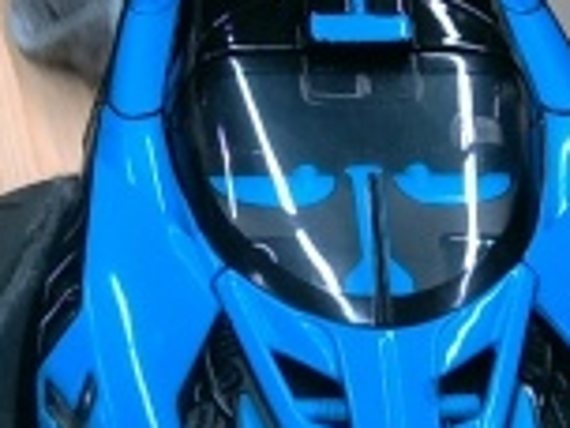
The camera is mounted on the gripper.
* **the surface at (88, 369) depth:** 70mm.
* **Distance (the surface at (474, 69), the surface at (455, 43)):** 3mm.
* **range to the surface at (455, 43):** 79mm.
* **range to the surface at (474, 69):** 78mm.
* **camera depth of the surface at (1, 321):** 69mm.
